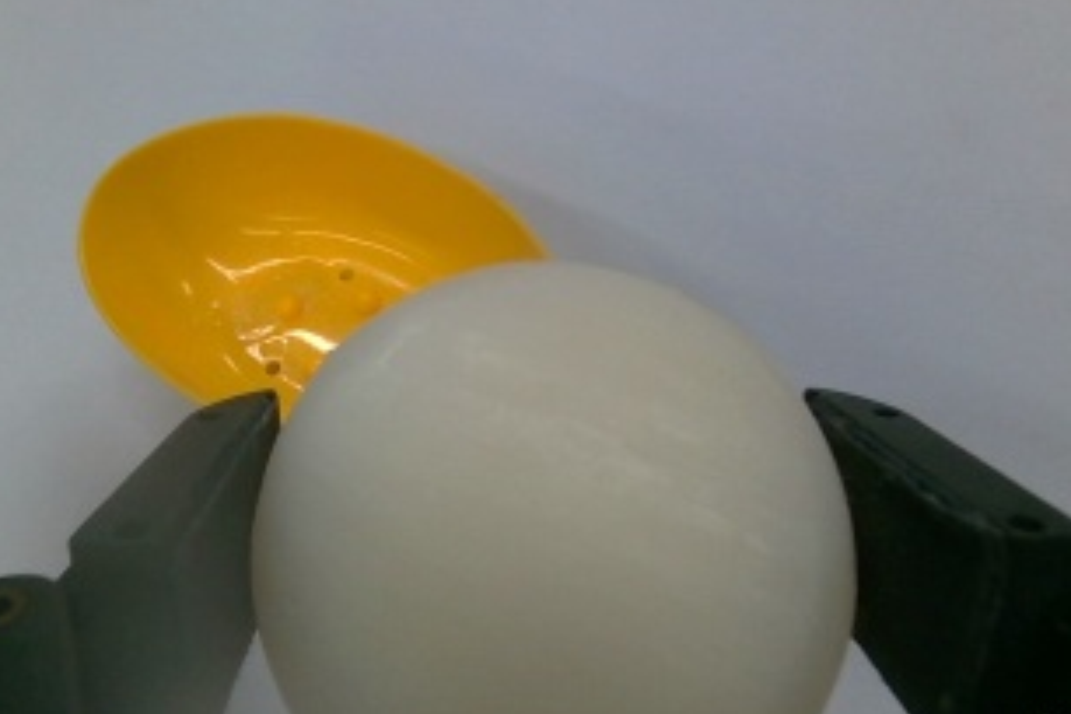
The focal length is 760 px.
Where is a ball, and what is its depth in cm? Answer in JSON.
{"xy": [554, 551], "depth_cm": 6.7}
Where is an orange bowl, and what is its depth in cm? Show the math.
Position in the image: (257, 250)
Edge pixels: (120, 334), (423, 151)
Apparent size = sqrt((423 - 120)^2 + (334 - 151)^2) = 354 px
Actual size ≈ 8.6 cm
Distance from the camera = focal length * actual size / apparent size = 760 * 8.6 / 354 = 18.5 cm
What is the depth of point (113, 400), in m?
0.23
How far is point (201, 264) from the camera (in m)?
0.20
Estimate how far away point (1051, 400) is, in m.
0.18
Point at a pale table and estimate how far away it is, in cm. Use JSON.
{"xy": [957, 131], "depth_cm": 21.9}
